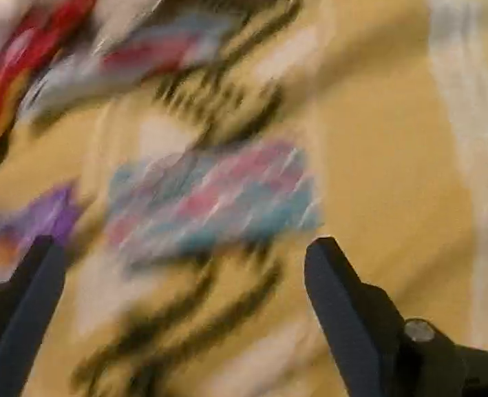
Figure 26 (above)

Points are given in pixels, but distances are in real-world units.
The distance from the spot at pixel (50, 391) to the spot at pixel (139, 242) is 2.6 inches.
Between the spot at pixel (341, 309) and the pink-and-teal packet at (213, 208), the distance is 2.8 inches.
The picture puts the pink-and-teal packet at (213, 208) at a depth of 6.0 inches.
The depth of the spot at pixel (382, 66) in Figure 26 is 6.6 inches.
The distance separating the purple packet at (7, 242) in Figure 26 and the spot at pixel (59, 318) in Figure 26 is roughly 1.7 inches.
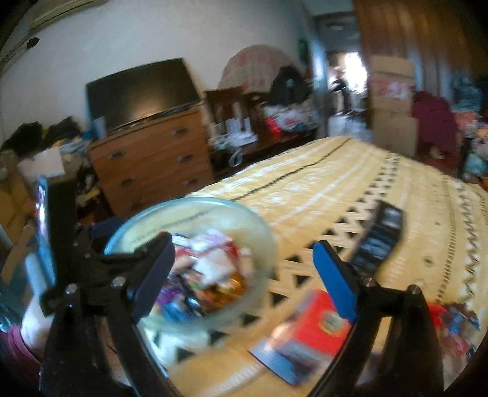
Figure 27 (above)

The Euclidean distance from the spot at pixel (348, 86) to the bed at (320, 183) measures 179.8 inches.
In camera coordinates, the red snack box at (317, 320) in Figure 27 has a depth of 6.5 inches.
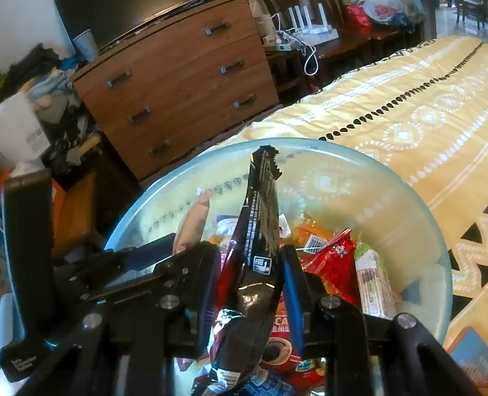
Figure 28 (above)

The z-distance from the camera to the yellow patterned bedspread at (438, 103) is 16.9 inches.
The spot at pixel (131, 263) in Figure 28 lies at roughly 7.4 inches from the camera.
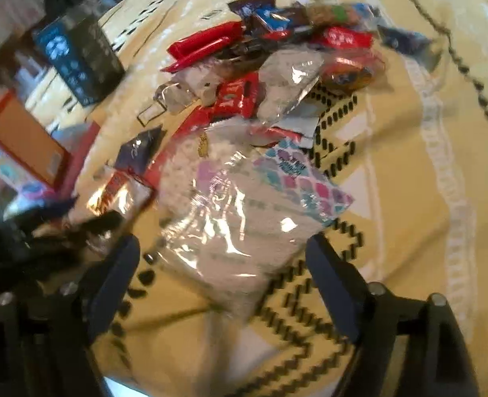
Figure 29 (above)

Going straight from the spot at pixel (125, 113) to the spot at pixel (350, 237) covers 12.8 inches.
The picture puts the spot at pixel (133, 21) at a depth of 22.0 inches.
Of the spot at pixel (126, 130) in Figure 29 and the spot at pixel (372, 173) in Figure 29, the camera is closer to the spot at pixel (372, 173) in Figure 29.
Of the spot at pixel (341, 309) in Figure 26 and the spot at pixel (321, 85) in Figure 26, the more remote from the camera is the spot at pixel (321, 85) in Figure 26.
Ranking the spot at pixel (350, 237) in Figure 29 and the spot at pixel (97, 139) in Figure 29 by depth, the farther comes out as the spot at pixel (97, 139) in Figure 29.
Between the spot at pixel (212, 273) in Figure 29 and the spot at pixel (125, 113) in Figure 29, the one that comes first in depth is the spot at pixel (212, 273) in Figure 29.
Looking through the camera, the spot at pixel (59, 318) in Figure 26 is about 5.7 inches away.
